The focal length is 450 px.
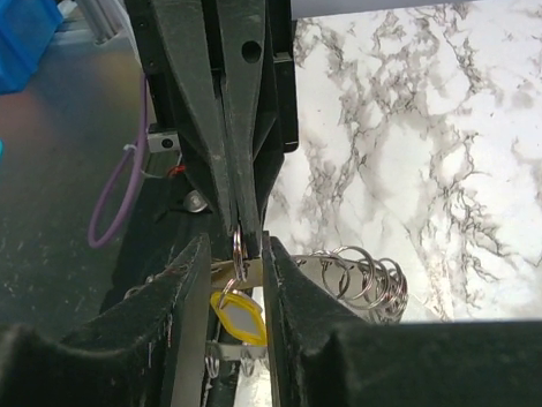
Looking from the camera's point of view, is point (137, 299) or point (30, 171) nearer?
point (137, 299)

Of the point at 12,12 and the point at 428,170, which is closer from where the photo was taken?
the point at 428,170

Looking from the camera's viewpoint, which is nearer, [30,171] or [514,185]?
[514,185]

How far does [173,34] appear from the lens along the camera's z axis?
175mm

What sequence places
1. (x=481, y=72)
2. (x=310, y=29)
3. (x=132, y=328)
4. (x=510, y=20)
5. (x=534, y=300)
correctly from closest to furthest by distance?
(x=132, y=328)
(x=534, y=300)
(x=481, y=72)
(x=510, y=20)
(x=310, y=29)

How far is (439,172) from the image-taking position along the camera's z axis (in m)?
0.47

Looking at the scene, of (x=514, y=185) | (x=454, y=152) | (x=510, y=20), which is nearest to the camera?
(x=514, y=185)

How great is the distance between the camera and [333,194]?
19.04 inches

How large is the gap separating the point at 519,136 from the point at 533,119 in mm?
29

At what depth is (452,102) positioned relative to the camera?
52.3 cm

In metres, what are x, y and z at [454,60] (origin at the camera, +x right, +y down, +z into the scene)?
(0.228, -0.177, 0.560)

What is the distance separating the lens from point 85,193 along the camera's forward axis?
553 mm

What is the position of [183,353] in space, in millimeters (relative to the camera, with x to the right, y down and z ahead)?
(-19, 32, 99)

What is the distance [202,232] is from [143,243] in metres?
0.07

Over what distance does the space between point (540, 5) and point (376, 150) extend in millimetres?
317

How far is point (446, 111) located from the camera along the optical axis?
1.696 feet

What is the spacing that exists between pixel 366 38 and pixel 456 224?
30.8 centimetres

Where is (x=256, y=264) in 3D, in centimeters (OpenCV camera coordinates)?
(-0.6, 2.3, 17.5)

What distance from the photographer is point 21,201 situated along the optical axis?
1.862ft

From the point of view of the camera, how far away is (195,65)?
177 mm

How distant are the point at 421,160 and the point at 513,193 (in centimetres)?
9.3

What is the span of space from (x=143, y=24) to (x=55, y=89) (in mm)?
588

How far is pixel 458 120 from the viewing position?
1.660 feet
